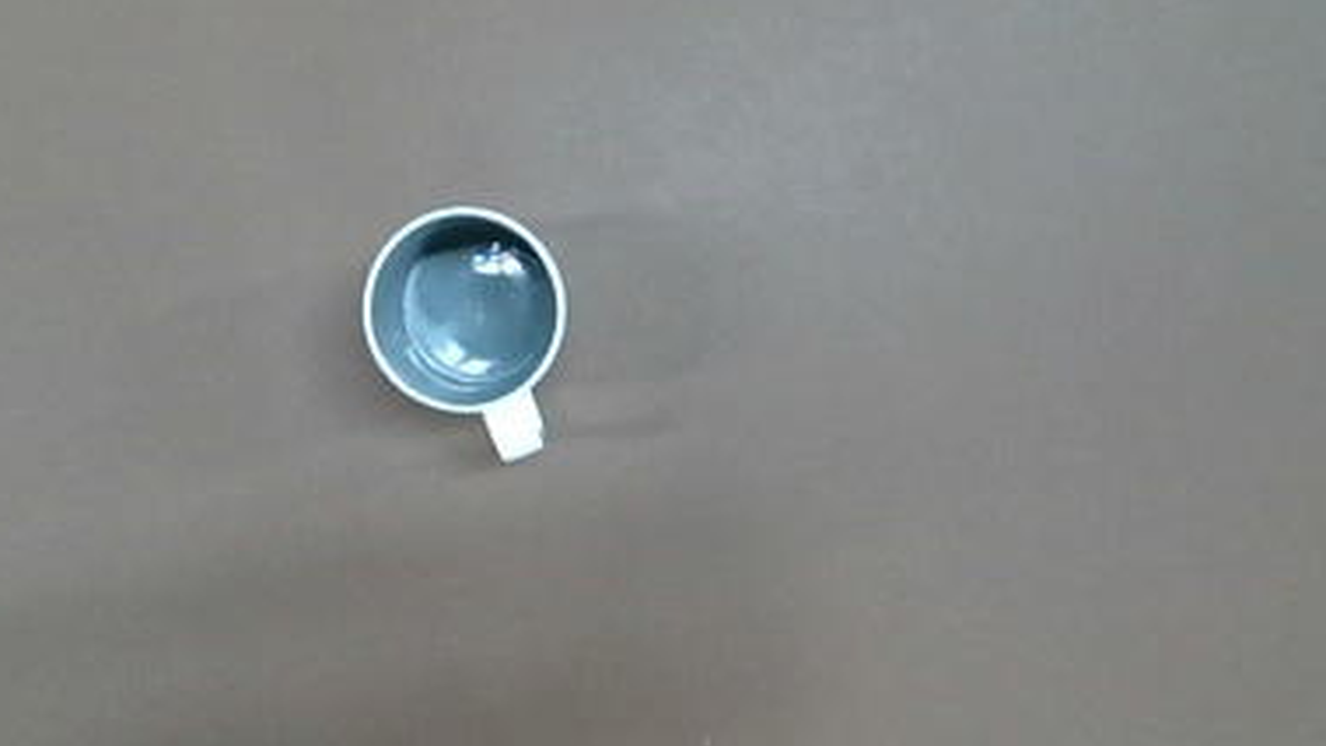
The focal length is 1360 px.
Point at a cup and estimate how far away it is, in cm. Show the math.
Position in the image: (467, 288)
Opposite edges: (425, 402), (533, 239)
Span in the image = √((533 − 425)² + (402 − 239)²) = 196 px
True span ≈ 8.8 cm
Depth = focal length × true span ÷ span in the image = 1360 × 8.8 ÷ 196 = 61.1 cm
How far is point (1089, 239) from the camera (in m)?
0.640
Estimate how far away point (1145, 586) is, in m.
0.658
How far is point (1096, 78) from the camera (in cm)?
63.1
